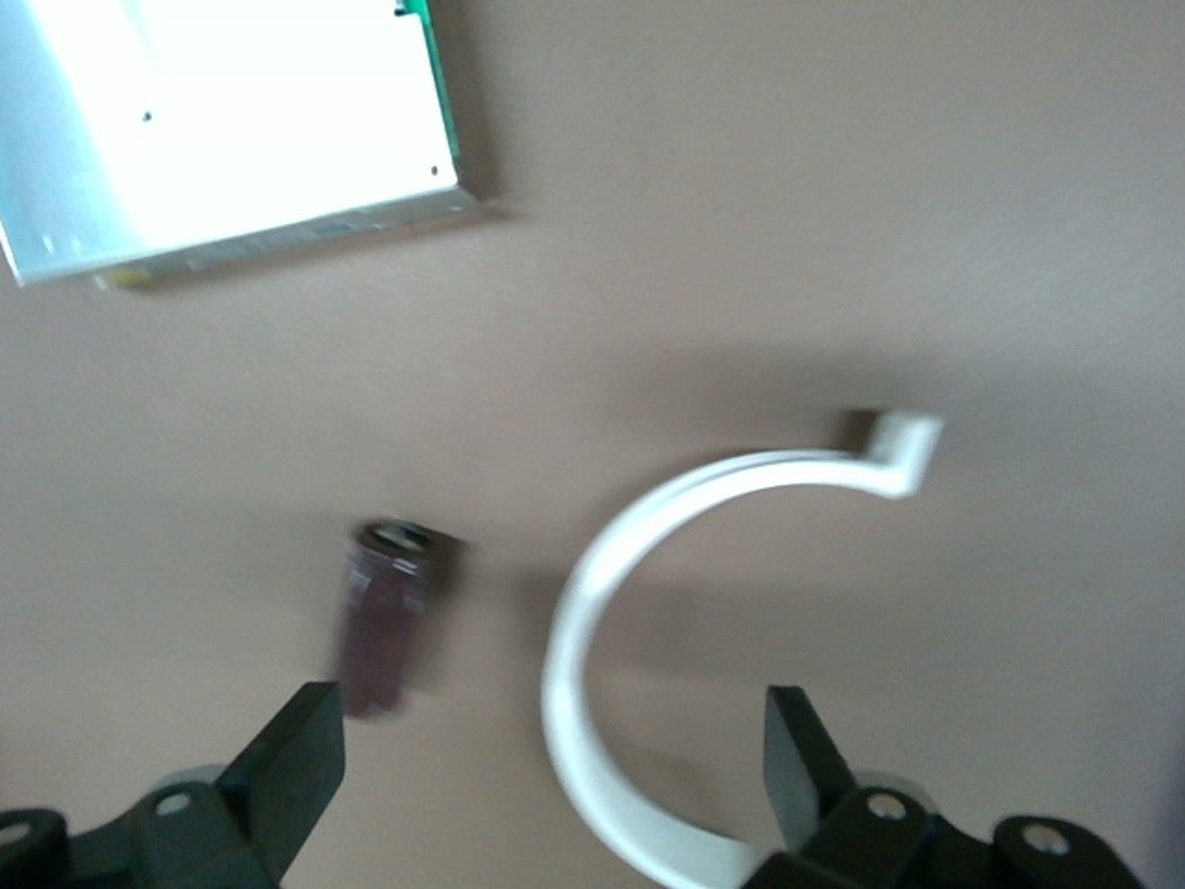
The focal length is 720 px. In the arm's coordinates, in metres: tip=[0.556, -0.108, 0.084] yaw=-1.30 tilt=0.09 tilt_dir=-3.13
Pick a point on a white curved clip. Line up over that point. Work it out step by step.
White curved clip: pixel (567, 667)
Where the gripper would land: (571, 608)
Offset right in the picture ≈ -0.002 m
Offset up in the picture ≈ -0.022 m
Picture right, in the arm's axes = (cos(yaw), sin(yaw)) = (cos(-1.30), sin(-1.30)) = (0.267, -0.964)
Picture up, in the arm's axes = (-sin(yaw), cos(yaw)) = (0.964, 0.267)
Move = offset right × picture right + offset up × picture up = -0.002 × (0.267, -0.964) + (-0.022) × (0.964, 0.267) = (-0.022, -0.004) m
Goal = tip + move = (0.556, -0.108) + (-0.022, -0.004) = (0.534, -0.112) m
Distance to move = √((-0.022)² + (-0.004)²) = 0.022 m
Lined up already (within 0.02 m)? 0.022 ≥ 0.02, so no
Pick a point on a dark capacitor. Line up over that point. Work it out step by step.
Dark capacitor: pixel (387, 615)
Where the gripper would land: (571, 608)
Offset right in the picture ≈ -0.061 m
Offset up in the picture ≈ -0.003 m
Picture right, in the arm's axes = (cos(yaw), sin(yaw)) = (cos(-1.30), sin(-1.30)) = (0.267, -0.964)
Picture up, in the arm's axes = (-sin(yaw), cos(yaw)) = (0.964, 0.267)
Move = offset right × picture right + offset up × picture up = -0.061 × (0.267, -0.964) + (-0.003) × (0.964, 0.267) = (-0.019, 0.058) m
Goal = tip + move = (0.556, -0.108) + (-0.019, 0.058) = (0.537, -0.050) m
Distance to move = √((-0.019)² + 0.058²) = 0.061 m
Lined up already (within 0.02 m)? 0.061 ≥ 0.02, so no
